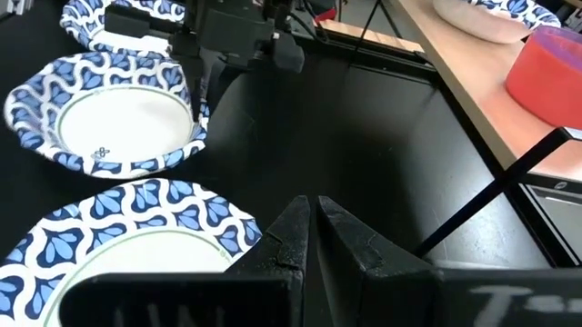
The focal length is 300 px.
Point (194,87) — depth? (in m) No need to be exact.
0.30 meters
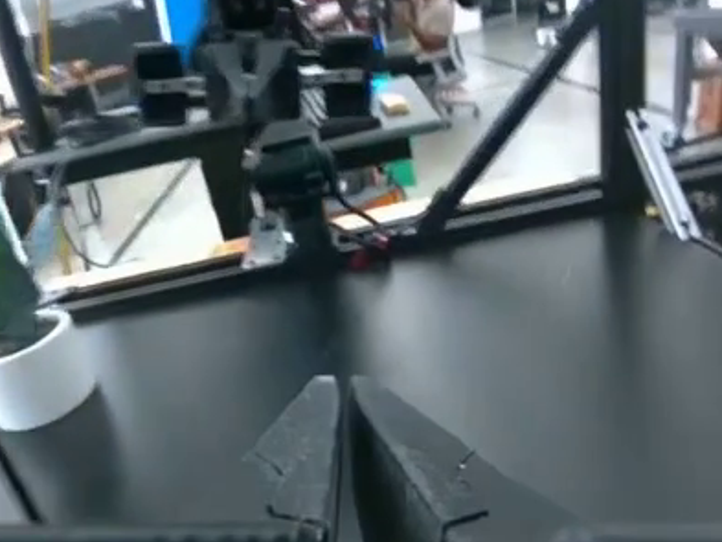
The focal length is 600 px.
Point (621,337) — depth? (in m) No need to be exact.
0.48 meters
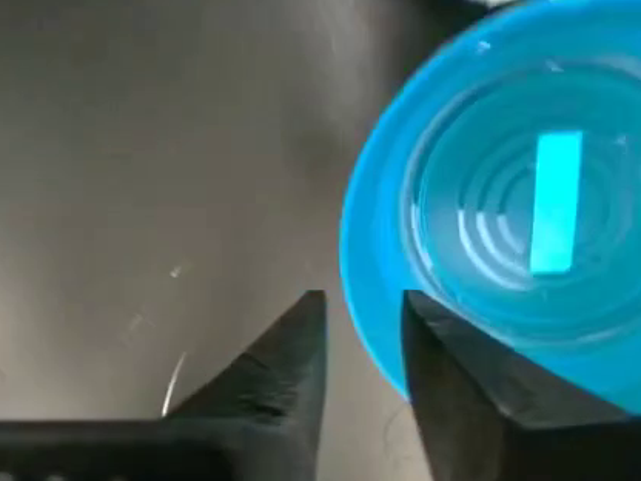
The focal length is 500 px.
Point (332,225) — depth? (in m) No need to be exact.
0.18 meters
